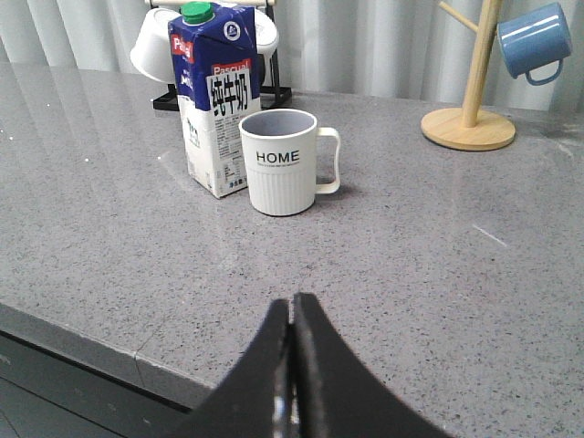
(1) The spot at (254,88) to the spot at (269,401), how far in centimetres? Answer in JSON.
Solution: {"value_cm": 44.2}
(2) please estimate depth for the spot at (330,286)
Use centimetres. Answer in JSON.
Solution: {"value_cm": 37.9}
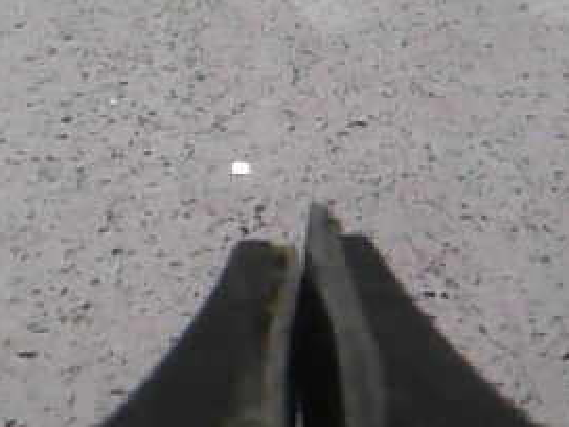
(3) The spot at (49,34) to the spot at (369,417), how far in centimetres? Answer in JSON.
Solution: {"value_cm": 23.0}
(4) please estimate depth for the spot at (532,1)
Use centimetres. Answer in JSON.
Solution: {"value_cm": 30.5}
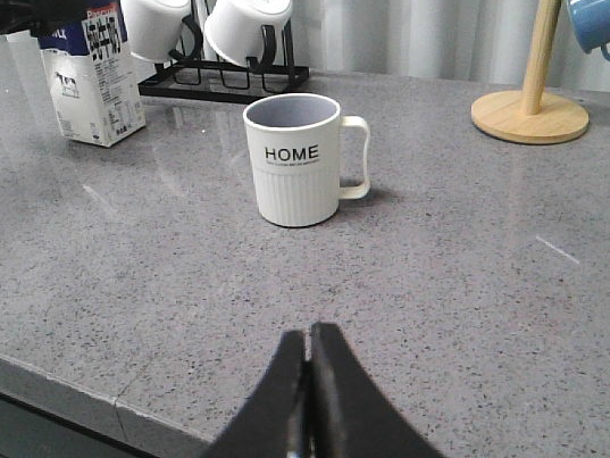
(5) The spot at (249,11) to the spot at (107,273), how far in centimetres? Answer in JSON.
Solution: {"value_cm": 36.7}
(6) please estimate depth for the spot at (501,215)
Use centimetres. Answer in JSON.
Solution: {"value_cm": 46.5}
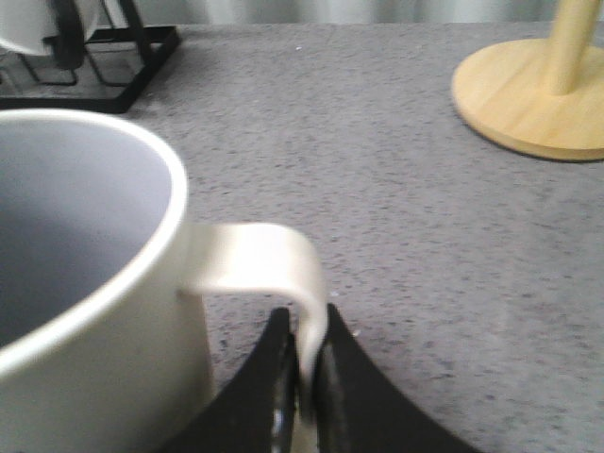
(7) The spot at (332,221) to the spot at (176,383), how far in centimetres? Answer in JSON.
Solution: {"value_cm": 16.8}
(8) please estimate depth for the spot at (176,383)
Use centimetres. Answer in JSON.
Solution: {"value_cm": 8.1}
